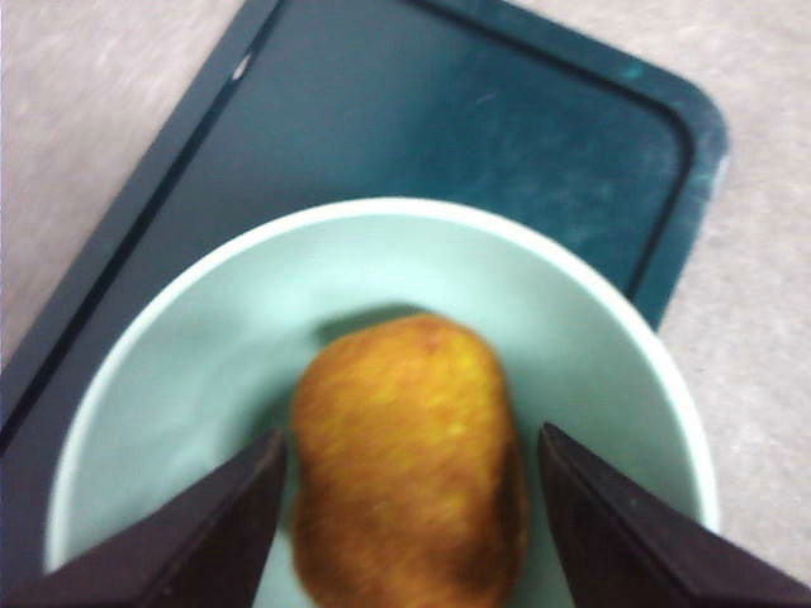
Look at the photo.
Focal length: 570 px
The horizontal direction the bowl seen at (204, 367) must move in the image to reach the tray seen at (418, 114) is right.
versus the tray seen at (418, 114), the golden oval fruit in camera depth: closer
To reach the bowl seen at (204, 367), the golden oval fruit would have to move horizontally in the image, toward the left.
